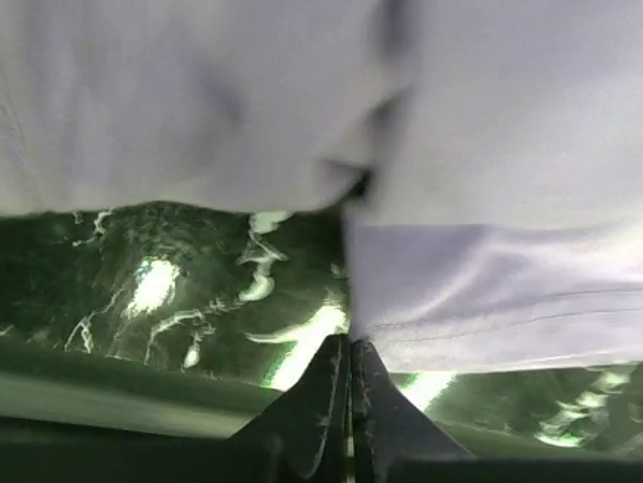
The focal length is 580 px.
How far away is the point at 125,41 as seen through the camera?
10.2 cm

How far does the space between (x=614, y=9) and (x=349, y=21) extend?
1.95 inches

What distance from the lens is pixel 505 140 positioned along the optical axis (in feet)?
0.39

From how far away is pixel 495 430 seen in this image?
0.747 ft

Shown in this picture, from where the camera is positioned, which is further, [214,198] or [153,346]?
[153,346]

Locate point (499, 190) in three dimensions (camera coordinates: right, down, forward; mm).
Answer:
(41, -12, 131)

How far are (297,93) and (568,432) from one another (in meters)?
0.21

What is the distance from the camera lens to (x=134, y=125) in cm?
10.9

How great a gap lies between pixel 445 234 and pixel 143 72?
82mm

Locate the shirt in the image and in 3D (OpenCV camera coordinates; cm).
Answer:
(593, 145), at (5.9, -2.1, 12.2)

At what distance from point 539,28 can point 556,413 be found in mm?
175

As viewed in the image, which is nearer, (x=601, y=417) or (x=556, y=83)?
(x=556, y=83)

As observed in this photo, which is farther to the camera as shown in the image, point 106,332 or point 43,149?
point 106,332

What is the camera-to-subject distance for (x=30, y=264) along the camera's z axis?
147 mm

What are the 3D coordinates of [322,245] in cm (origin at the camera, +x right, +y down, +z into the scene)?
(0.1, 0.1, 15.6)

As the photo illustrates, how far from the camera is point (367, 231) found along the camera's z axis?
0.15 m

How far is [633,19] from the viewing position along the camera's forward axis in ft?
0.35

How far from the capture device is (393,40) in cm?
10.3
